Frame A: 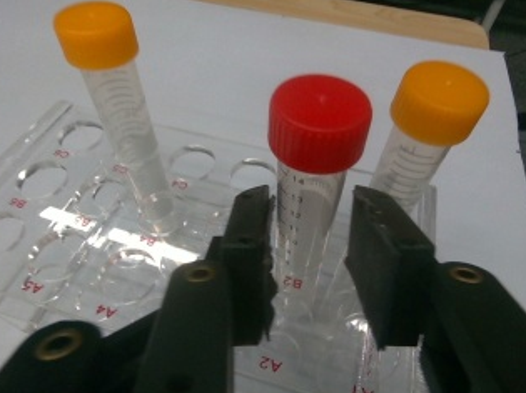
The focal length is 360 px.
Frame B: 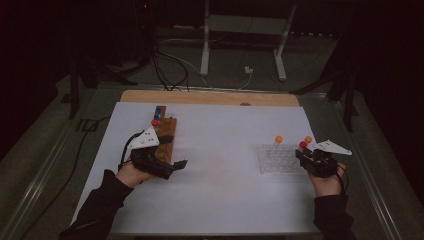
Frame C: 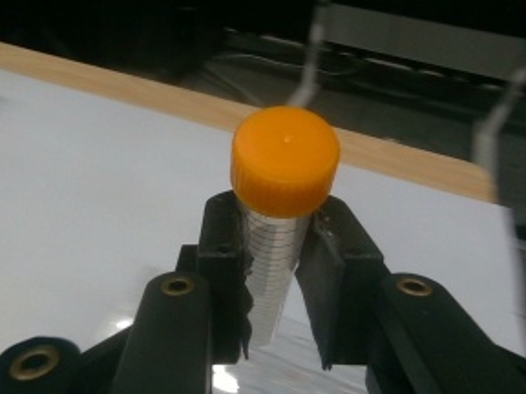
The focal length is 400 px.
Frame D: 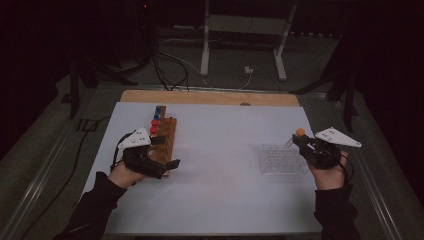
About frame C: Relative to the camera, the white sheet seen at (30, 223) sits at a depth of 315 millimetres.
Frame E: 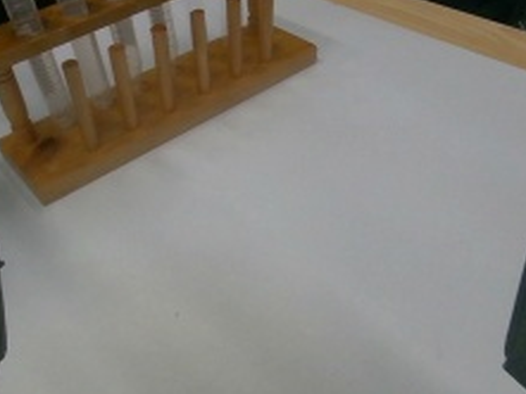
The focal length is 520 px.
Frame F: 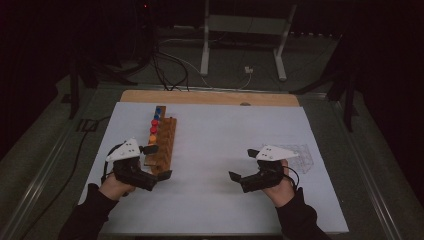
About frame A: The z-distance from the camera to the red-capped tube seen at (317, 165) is 65 millimetres.
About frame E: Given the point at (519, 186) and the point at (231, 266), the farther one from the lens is the point at (519, 186).
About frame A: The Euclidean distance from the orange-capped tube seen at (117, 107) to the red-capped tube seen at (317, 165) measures 80 millimetres.
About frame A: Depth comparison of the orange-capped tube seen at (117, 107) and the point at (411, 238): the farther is the orange-capped tube seen at (117, 107).
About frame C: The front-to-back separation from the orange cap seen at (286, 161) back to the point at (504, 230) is 302 millimetres.
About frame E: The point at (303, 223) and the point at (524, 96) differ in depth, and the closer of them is the point at (303, 223).
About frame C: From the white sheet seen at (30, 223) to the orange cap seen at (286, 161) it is 320 millimetres.
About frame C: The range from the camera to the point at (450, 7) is 1652 millimetres.
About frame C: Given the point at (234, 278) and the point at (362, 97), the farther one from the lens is the point at (362, 97).
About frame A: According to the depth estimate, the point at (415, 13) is 386 millimetres from the camera.
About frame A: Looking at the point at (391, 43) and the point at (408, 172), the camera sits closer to the point at (408, 172).
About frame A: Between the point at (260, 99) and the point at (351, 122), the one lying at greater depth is the point at (260, 99).
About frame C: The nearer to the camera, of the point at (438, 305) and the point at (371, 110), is the point at (438, 305).
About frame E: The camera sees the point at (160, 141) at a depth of 346 millimetres.
